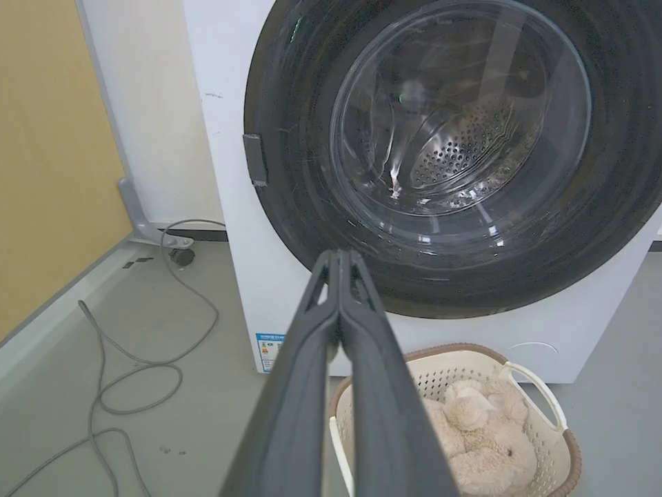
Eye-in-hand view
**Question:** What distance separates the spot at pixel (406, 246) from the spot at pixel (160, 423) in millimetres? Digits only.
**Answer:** 554

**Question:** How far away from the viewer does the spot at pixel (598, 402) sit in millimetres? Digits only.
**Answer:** 608

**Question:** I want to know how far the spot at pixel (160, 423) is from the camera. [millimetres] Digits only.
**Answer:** 634

